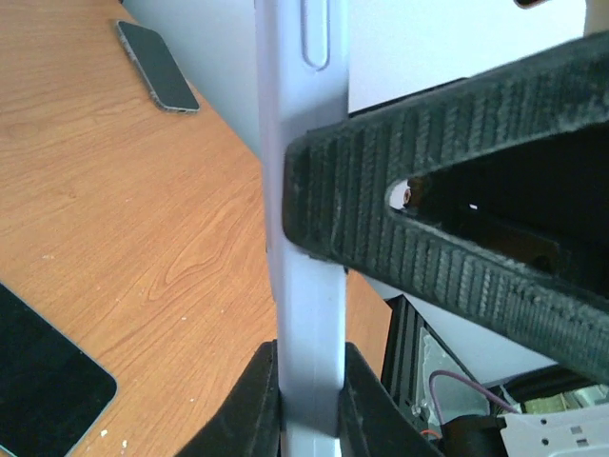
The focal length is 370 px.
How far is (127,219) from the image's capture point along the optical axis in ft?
1.229

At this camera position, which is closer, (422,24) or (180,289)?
(180,289)

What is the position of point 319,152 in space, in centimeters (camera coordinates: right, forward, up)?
(0.2, 5.2, 1.1)

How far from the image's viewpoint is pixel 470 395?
0.708 metres

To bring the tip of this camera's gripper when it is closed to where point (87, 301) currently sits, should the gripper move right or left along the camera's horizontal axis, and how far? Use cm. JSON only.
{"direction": "left", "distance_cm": 18.0}

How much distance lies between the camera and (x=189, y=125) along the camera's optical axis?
52.3 cm

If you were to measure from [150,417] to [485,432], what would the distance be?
1.123ft

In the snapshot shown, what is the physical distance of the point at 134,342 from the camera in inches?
12.54

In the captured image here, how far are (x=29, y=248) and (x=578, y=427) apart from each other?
0.526m

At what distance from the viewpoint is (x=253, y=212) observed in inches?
20.76

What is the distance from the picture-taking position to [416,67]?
52.4cm

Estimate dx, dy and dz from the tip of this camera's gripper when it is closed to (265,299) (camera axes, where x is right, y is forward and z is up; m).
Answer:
(-0.046, 0.362, -0.051)

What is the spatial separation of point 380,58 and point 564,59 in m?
0.545

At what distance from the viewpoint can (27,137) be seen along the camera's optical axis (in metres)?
0.341

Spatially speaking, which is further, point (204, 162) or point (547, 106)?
point (204, 162)

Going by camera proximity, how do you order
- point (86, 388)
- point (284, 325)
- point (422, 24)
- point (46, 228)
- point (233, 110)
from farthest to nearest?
point (233, 110) > point (422, 24) > point (46, 228) > point (86, 388) > point (284, 325)

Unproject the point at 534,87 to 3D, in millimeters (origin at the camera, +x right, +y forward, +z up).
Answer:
(29, 45, 17)

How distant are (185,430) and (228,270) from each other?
17.5cm

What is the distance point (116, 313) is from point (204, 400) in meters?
0.111

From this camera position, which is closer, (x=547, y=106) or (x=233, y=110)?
(x=547, y=106)

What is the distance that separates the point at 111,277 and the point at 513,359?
733 millimetres

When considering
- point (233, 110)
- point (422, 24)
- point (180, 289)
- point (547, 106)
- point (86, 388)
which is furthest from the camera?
point (233, 110)

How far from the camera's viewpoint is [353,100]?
1.873 feet

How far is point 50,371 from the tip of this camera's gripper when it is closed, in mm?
252

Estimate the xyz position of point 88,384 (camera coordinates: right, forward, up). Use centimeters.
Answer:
(-15.8, 27.3, -11.5)

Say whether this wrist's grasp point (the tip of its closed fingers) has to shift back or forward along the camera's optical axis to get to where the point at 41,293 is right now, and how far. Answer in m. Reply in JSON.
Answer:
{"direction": "forward", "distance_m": 0.191}

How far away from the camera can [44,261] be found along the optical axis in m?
0.299
